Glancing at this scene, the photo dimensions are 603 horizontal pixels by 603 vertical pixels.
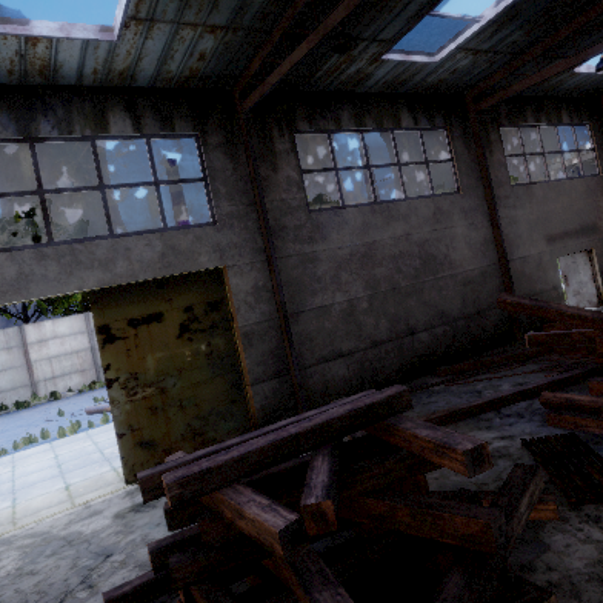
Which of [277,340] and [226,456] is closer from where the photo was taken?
[226,456]

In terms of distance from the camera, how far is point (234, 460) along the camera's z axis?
4.57m

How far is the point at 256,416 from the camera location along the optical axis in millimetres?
11014

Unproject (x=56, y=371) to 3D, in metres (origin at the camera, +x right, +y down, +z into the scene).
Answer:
(-12.00, 3.33, 24.09)

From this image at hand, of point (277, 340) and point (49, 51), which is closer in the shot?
point (49, 51)

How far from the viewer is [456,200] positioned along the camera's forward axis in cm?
1466

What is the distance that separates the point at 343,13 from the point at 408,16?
3.22 metres

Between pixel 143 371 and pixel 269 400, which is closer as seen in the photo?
pixel 143 371

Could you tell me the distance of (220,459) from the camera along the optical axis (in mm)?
4582

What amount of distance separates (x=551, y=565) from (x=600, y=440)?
3.27 metres

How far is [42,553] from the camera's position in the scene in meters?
7.68

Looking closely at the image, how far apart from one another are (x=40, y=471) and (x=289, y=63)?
36.5ft

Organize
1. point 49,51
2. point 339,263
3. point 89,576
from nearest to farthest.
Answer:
point 89,576
point 49,51
point 339,263

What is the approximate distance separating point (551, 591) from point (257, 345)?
7.47 meters

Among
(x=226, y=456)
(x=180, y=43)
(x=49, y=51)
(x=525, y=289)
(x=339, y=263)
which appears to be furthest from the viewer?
(x=525, y=289)

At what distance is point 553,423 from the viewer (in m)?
8.54

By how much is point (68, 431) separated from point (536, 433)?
43.2 feet

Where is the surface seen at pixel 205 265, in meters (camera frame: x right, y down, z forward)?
(-2.08, -0.82, 10.56)

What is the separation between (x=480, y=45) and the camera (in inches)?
478

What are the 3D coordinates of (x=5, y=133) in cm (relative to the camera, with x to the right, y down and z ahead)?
(-542, -311, 872)

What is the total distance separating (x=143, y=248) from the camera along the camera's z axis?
9.90 meters

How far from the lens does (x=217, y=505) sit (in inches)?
181

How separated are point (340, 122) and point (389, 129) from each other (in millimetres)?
1733
